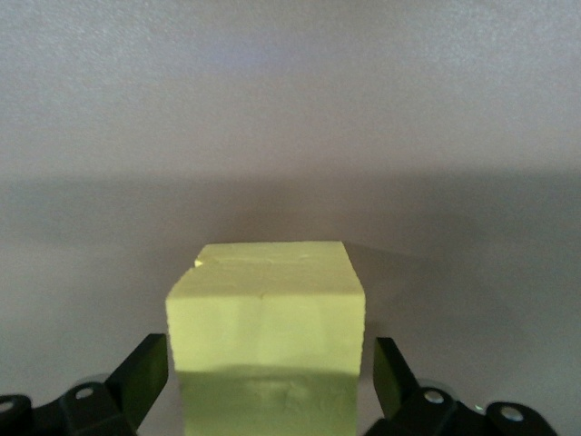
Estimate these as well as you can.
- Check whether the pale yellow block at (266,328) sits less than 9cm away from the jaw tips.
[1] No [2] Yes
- [2] Yes
